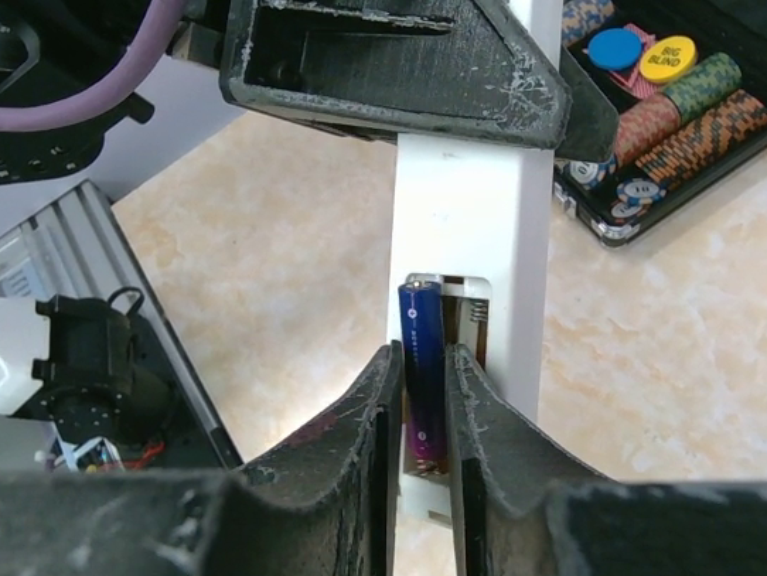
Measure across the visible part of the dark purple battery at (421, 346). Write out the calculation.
Real size ~ 4.3 cm
Edges: (419, 281), (427, 460)
Size in pixels = sqrt((427 - 419)**2 + (460 - 281)**2) = 179 px
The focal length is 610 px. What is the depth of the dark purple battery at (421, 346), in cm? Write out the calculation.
Distance = focal length * real size / size in pixels = 610 * 4.3 / 179 = 14.7 cm
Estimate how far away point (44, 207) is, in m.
0.684
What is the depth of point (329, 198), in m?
0.609
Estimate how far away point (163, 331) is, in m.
0.570
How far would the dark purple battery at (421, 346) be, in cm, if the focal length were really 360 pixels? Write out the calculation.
Distance = focal length * real size / size in pixels = 360 * 4.3 / 179 = 8.6 cm
